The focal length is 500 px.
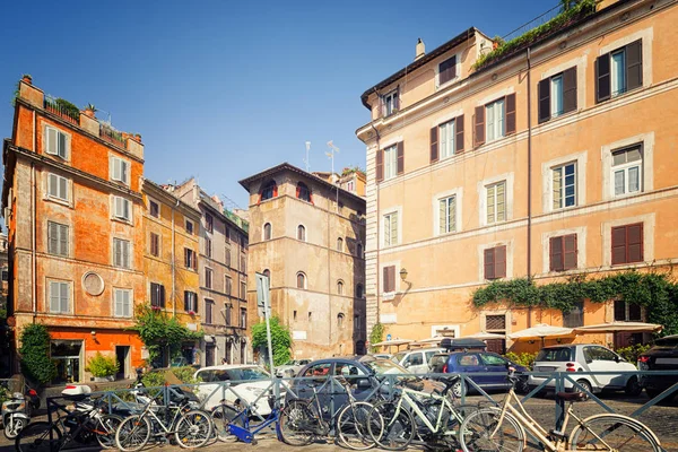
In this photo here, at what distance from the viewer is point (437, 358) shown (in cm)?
1588

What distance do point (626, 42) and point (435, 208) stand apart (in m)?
10.9

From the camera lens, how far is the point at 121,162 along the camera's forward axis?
96.8 ft

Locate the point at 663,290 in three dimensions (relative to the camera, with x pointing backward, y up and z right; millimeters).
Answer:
(-16953, -2217, 11083)

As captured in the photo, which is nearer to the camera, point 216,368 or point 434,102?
point 216,368

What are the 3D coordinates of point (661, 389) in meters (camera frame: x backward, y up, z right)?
(-11.70, -3.84, 7.59)

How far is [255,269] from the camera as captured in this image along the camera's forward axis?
130 ft

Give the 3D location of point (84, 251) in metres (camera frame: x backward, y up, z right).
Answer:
(-26.36, -1.35, -13.52)

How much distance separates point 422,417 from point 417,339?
18.7m

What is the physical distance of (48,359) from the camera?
23.0m

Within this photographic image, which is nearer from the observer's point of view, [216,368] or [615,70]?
[216,368]

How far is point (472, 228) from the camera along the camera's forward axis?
2383 cm

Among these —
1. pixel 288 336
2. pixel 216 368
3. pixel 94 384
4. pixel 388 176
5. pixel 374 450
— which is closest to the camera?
pixel 374 450

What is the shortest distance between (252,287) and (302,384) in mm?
31668

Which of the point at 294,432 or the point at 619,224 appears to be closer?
the point at 294,432

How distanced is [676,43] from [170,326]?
28537 mm

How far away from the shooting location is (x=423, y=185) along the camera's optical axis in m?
26.6

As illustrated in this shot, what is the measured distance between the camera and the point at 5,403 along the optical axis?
40.1 feet

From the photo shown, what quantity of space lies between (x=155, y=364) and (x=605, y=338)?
24003 mm

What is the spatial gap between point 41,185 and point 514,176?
22528 millimetres

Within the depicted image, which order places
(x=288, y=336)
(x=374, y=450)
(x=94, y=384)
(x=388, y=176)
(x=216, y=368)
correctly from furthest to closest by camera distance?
1. (x=288, y=336)
2. (x=388, y=176)
3. (x=94, y=384)
4. (x=216, y=368)
5. (x=374, y=450)

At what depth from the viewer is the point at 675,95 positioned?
17594 millimetres

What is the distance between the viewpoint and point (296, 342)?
36.0 metres
